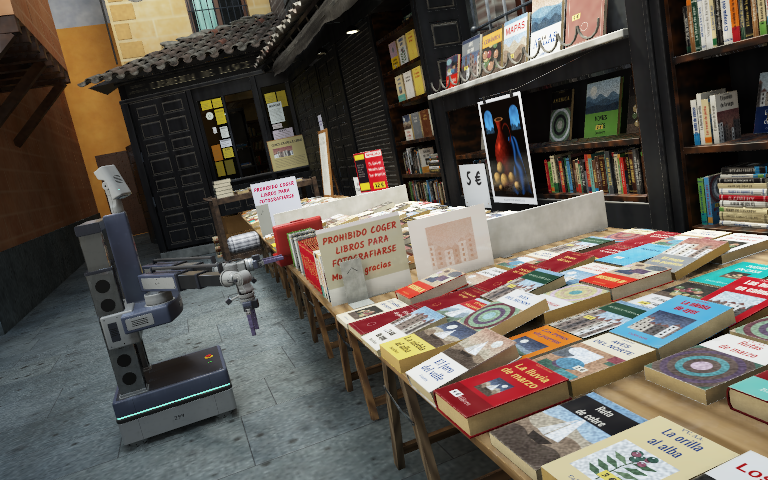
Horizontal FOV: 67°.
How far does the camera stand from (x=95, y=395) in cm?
376.2

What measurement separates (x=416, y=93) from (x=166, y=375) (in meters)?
3.02

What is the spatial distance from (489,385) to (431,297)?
2.380 ft

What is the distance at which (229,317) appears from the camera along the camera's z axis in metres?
5.08

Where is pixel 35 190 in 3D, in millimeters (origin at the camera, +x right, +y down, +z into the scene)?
(-5774, -820, 9545)

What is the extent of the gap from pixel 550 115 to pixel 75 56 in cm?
1595.6

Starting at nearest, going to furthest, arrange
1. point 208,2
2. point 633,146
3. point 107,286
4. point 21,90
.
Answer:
point 107,286 < point 633,146 < point 21,90 < point 208,2

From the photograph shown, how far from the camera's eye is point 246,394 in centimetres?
326.9

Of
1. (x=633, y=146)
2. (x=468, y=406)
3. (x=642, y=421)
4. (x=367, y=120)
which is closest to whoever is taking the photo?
(x=642, y=421)

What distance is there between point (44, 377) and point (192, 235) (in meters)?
5.24

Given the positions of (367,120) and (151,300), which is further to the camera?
(367,120)

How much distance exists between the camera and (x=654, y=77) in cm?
248.9

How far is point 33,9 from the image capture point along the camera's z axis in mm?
7439

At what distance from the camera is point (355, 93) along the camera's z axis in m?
6.24

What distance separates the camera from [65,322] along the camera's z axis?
6305 millimetres

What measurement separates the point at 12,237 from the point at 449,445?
7434mm

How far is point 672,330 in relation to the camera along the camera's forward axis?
1145 mm

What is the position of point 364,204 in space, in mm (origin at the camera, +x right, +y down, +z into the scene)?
(-153, -278, 4511)

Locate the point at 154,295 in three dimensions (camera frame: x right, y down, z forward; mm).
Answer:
(-1131, 273, 2839)

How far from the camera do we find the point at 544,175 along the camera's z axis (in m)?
3.97

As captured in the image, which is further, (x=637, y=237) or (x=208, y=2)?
(x=208, y=2)

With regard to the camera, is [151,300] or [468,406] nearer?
[468,406]

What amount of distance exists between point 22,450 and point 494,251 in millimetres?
2780
